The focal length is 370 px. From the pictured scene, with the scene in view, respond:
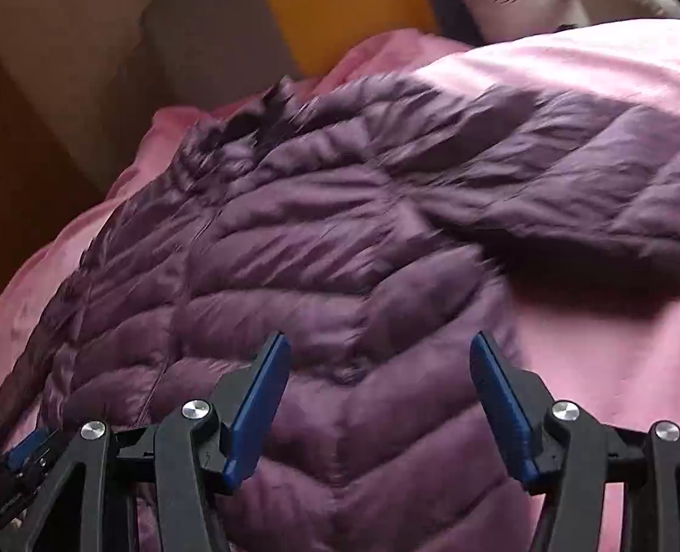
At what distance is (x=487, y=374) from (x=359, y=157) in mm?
235

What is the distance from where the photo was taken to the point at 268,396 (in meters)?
0.101

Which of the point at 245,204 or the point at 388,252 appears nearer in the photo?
the point at 388,252

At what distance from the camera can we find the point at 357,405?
171mm

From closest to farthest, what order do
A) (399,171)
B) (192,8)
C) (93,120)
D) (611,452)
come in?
1. (611,452)
2. (399,171)
3. (192,8)
4. (93,120)

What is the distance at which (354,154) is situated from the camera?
0.297 m

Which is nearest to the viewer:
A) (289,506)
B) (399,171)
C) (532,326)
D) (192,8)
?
(289,506)

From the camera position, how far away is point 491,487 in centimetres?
13.5

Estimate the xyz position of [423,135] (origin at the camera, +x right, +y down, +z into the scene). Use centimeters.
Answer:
(6.4, -10.9, 27.0)

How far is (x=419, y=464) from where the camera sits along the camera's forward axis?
14.7 centimetres

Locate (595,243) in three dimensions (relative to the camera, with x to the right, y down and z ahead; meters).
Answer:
(0.140, -0.016, 0.169)

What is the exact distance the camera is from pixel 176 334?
0.863ft

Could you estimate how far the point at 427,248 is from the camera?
218 mm

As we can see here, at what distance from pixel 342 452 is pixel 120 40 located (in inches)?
59.77

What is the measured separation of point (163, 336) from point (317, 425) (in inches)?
6.39

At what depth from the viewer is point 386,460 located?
156 mm

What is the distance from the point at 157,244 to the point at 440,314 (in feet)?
0.973

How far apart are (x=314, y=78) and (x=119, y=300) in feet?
2.686

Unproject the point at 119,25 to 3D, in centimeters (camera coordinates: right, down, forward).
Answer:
(-85.4, -88.8, 95.3)

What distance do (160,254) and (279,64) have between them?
31.10 inches

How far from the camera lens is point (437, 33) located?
817 mm

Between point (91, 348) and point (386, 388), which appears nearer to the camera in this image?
point (386, 388)

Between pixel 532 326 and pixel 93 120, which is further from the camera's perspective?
pixel 93 120
